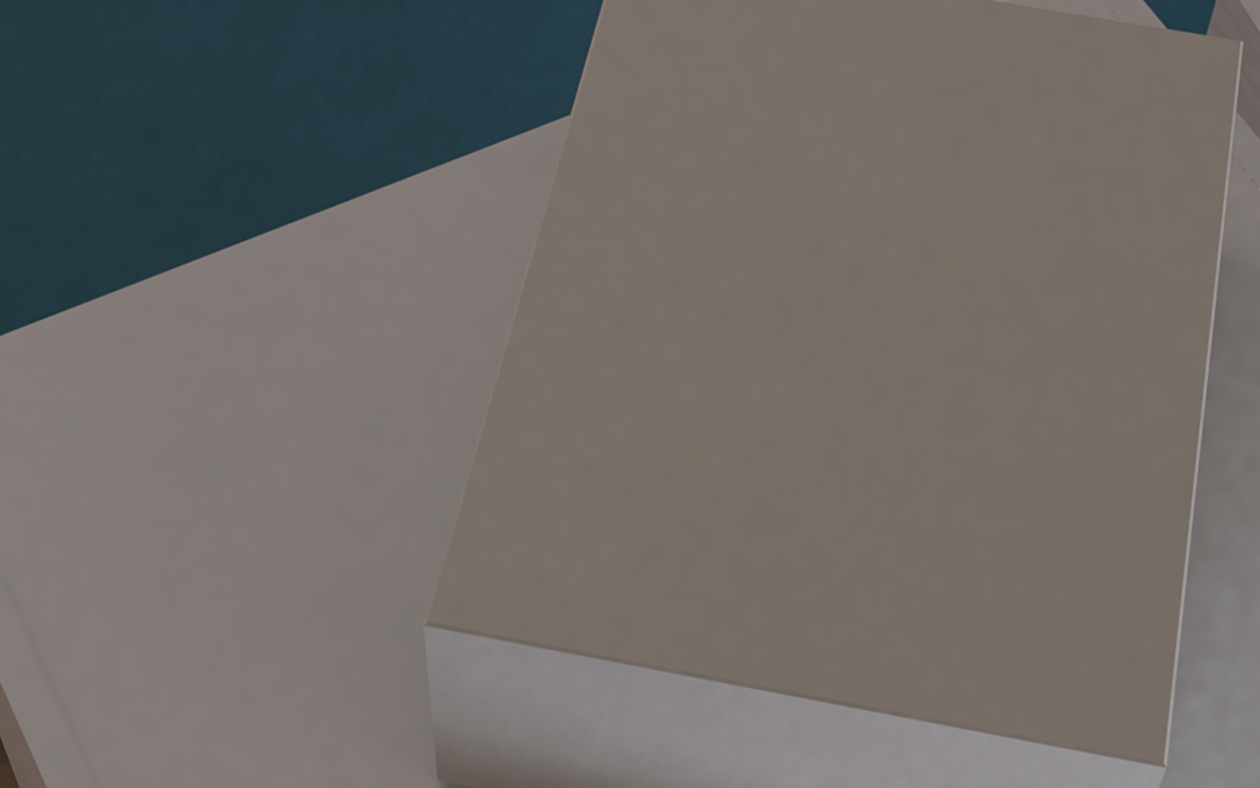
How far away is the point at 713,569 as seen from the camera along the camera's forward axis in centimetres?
62.8

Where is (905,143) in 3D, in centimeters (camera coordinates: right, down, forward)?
(7.1, -6.5, 70.2)

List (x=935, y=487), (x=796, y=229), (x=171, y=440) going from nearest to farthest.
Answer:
(x=935, y=487)
(x=796, y=229)
(x=171, y=440)

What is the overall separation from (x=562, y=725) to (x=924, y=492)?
0.102 m

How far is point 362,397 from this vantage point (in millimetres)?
751

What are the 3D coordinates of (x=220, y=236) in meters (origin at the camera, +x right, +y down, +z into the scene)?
(-0.384, -0.147, 2.547)

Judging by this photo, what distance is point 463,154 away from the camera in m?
2.609

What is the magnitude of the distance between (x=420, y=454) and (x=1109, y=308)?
19.2 centimetres

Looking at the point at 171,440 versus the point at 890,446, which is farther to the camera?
the point at 171,440

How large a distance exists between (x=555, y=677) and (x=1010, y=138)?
0.627 feet

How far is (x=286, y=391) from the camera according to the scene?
75.2 cm

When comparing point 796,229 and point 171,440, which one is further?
point 171,440

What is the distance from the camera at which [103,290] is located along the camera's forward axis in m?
2.510

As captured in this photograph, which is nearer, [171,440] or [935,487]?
[935,487]

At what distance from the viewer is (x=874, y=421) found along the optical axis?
65.3cm

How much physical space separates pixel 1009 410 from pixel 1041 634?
0.062 meters

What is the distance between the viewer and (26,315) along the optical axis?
2.492m

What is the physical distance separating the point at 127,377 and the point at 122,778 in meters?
0.123

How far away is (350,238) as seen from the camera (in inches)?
30.80

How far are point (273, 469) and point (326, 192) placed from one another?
6.116 feet

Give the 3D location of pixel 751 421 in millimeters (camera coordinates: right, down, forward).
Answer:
(29, 7, 652)

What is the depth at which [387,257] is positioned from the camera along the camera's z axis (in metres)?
0.779

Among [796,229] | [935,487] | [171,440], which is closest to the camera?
[935,487]
